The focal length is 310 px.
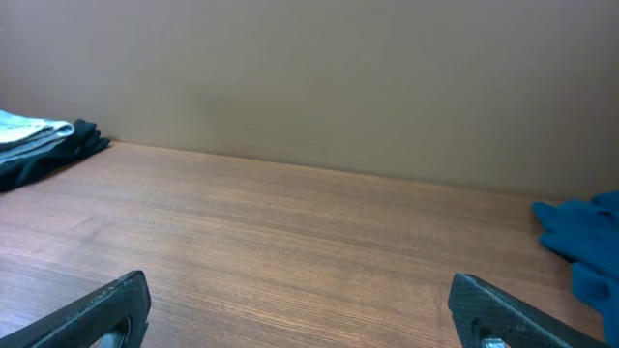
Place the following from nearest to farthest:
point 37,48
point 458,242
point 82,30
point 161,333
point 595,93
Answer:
point 161,333 < point 458,242 < point 595,93 < point 82,30 < point 37,48

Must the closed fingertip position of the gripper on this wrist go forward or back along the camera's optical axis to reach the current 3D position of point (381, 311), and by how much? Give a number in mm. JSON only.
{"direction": "forward", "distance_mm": 227}

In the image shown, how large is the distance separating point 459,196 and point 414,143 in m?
0.12

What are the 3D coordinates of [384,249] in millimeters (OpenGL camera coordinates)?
(103, -102, -415)

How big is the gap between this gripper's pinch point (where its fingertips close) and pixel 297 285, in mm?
272

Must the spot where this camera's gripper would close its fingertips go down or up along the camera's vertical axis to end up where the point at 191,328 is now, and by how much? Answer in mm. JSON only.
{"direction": "down", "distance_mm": 112}

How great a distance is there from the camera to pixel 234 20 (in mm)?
553

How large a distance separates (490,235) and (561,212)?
0.455 feet

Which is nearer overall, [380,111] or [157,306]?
[157,306]

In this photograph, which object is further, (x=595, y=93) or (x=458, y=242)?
(x=595, y=93)

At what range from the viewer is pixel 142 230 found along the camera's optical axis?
0.43 m

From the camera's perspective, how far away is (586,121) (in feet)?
1.64

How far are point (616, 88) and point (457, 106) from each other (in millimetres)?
221

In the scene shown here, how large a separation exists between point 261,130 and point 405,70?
29.5cm

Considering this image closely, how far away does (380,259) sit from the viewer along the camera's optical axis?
39.6 cm

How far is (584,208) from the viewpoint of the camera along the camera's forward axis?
483mm

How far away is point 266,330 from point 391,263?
17.6cm

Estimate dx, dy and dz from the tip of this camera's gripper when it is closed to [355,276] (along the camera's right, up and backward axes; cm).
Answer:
(5.7, -8.7, -27.3)

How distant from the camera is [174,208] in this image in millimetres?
487

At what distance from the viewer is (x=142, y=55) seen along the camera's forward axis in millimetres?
624

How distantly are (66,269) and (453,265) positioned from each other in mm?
463

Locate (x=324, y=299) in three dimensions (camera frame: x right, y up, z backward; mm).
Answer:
(19, -135, -335)

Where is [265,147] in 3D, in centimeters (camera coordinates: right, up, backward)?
(-8.5, 5.3, -65.5)

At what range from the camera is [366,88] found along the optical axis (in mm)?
554

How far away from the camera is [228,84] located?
0.61 metres

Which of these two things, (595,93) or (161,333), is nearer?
(161,333)

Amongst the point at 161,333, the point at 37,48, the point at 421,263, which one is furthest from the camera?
the point at 37,48
